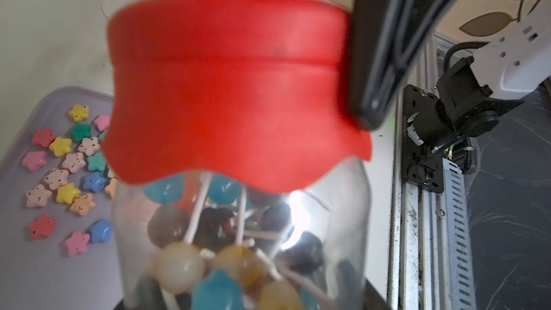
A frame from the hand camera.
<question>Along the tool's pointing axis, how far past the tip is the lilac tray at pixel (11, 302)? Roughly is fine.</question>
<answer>About 9 centimetres</answer>
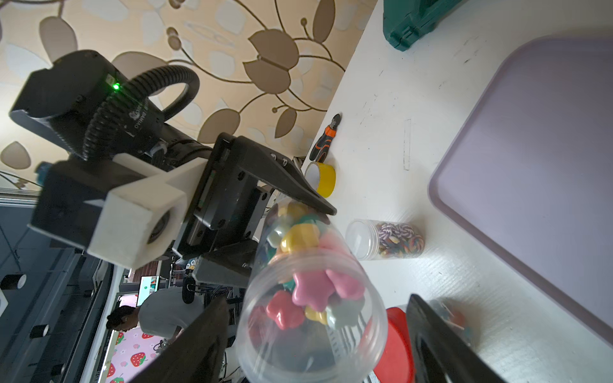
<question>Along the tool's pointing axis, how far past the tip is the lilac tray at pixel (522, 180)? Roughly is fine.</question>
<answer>About 16 centimetres</answer>
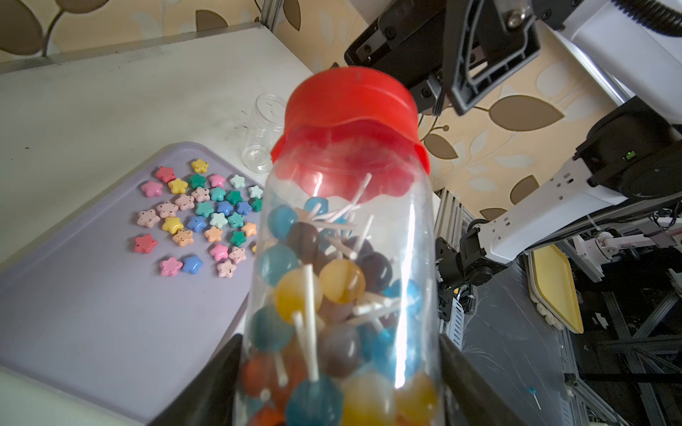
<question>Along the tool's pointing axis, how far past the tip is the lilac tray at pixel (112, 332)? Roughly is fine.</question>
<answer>About 11 centimetres</answer>
